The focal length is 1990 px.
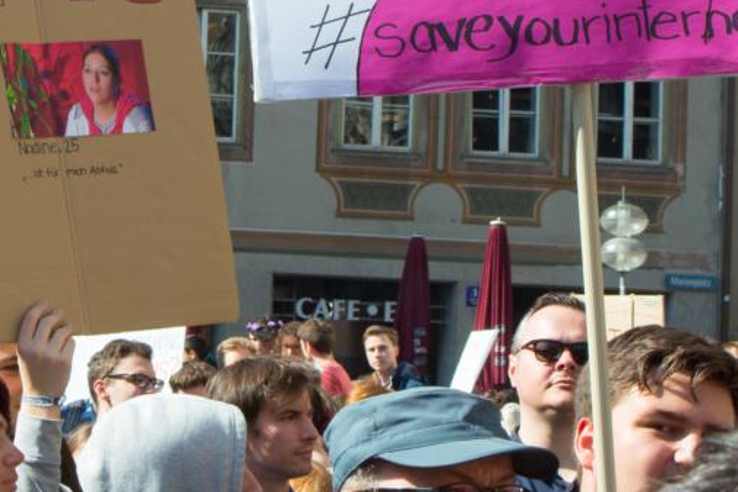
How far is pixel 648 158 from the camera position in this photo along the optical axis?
25329mm

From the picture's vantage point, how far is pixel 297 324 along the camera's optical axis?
1116cm

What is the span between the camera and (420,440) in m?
3.11

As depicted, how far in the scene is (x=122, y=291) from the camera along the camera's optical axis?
468 cm

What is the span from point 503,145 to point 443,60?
20.2m

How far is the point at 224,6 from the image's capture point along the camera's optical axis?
2369 centimetres

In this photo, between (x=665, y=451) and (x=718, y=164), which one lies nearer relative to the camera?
(x=665, y=451)

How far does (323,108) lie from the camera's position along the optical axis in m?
24.0

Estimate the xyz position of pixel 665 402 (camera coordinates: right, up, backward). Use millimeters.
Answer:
(613, -322, -4205)

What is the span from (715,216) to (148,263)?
21.2 metres

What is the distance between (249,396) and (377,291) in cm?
1904

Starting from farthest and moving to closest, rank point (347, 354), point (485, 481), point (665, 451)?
point (347, 354), point (665, 451), point (485, 481)

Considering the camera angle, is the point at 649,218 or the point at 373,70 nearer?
the point at 373,70

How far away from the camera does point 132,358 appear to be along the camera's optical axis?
7151 mm

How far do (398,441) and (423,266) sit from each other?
674 inches

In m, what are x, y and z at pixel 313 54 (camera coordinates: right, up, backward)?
(-0.13, 0.46, -4.78)

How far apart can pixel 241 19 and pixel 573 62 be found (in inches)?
761

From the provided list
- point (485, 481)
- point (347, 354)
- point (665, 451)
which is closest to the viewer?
point (485, 481)

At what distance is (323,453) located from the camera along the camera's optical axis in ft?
21.5

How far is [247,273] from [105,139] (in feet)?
62.0

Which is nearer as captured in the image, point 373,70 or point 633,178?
point 373,70

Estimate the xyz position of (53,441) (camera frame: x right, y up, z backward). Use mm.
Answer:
(-714, -443, -4504)

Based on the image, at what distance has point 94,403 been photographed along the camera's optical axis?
25.0 ft
